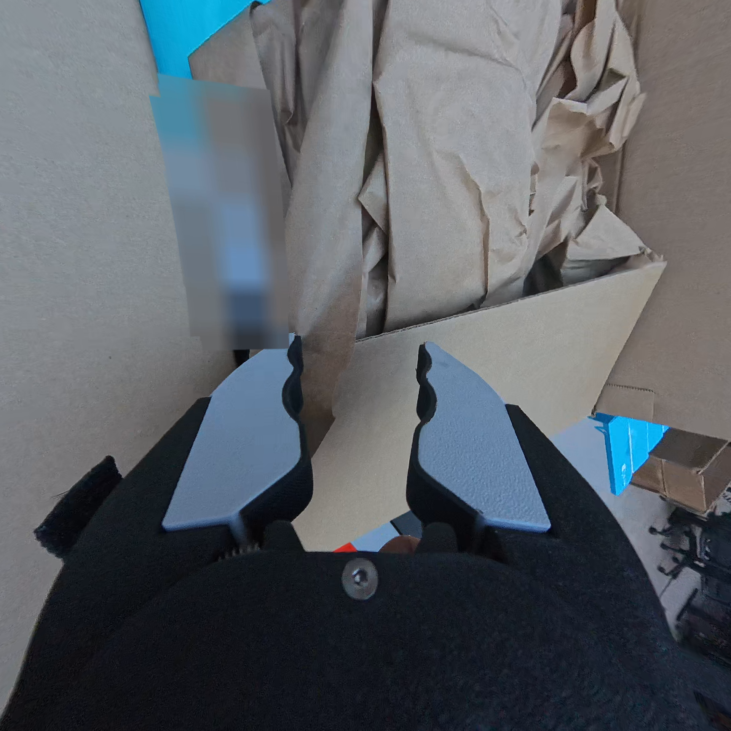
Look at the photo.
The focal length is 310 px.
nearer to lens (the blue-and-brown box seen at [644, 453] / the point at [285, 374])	point at [285, 374]
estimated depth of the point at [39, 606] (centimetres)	14.6
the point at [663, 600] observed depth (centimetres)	377.2
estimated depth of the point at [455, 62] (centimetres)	14.8
